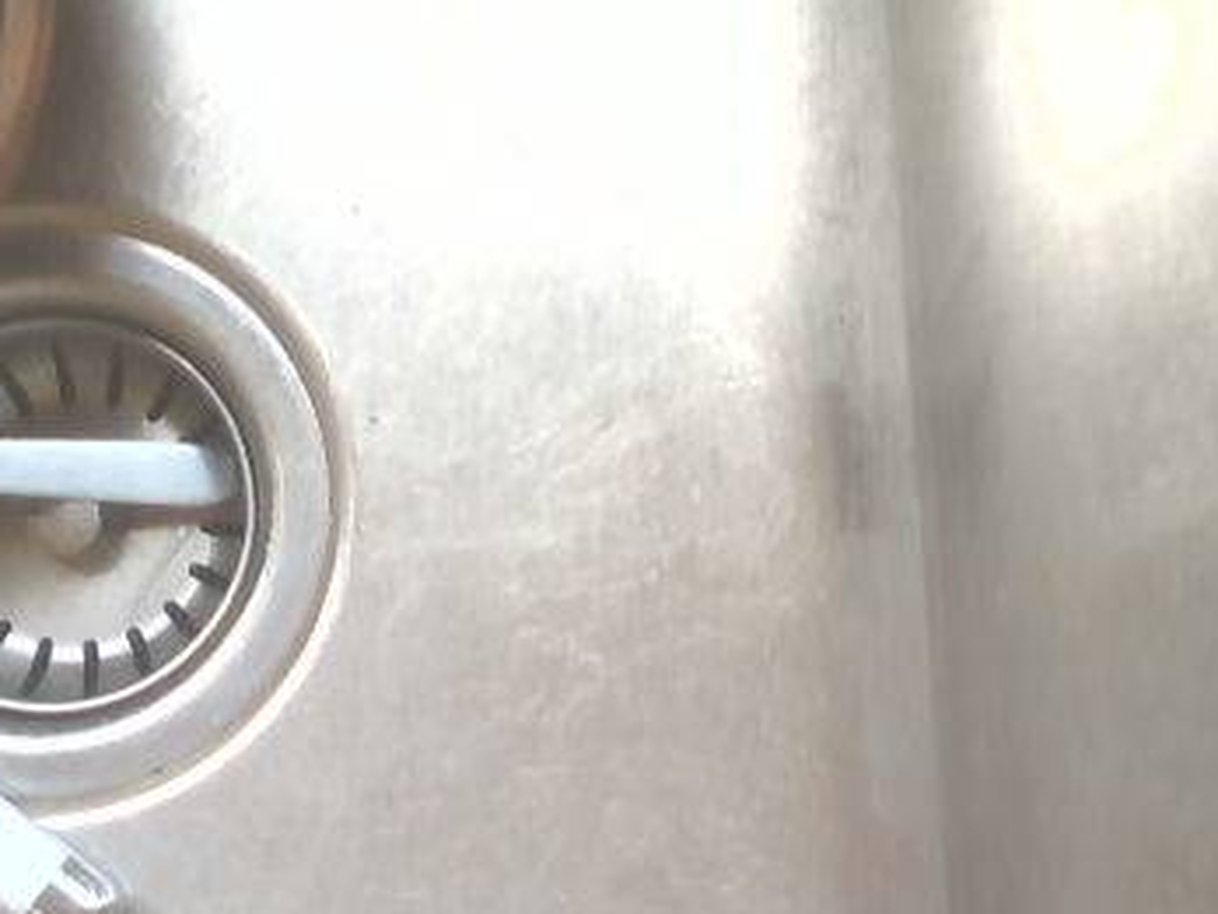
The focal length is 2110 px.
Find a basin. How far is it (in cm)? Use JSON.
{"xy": [680, 36], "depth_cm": 41.8}
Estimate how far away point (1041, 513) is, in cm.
32.6
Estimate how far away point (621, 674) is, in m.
0.411
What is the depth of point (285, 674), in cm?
41.4
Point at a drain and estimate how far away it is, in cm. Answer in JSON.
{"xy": [57, 607], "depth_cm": 42.2}
